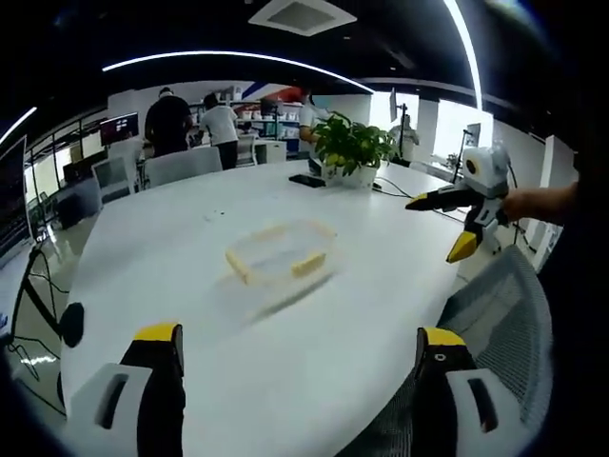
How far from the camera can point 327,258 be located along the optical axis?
1.332ft

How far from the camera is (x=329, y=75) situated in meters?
4.79

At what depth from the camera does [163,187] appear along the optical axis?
0.83m

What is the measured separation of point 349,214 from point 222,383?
54.4cm

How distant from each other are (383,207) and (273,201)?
395 millimetres

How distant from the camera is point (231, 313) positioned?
0.27 metres

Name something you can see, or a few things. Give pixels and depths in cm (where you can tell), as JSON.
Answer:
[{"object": "air vent", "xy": [302, 15]}, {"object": "white table", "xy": [191, 239], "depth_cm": 43.6}, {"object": "potted green plant", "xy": [350, 147], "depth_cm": 75.1}, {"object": "large white oval bench", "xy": [285, 315], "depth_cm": 28.1}]

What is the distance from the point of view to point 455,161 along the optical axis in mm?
2699

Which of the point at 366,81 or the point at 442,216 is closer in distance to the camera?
the point at 442,216

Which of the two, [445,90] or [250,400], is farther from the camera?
[445,90]

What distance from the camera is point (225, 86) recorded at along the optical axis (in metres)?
4.39

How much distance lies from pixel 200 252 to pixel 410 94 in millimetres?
6589

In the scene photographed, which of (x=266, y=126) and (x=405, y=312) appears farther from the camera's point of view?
(x=266, y=126)

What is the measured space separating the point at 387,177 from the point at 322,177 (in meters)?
0.50

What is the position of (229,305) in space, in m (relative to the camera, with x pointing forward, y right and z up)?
(0.286, -0.112, -0.108)

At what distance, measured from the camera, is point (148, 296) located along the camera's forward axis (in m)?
0.27

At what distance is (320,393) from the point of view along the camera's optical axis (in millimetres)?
179

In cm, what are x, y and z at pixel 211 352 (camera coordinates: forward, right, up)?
(21.1, -11.7, -15.3)
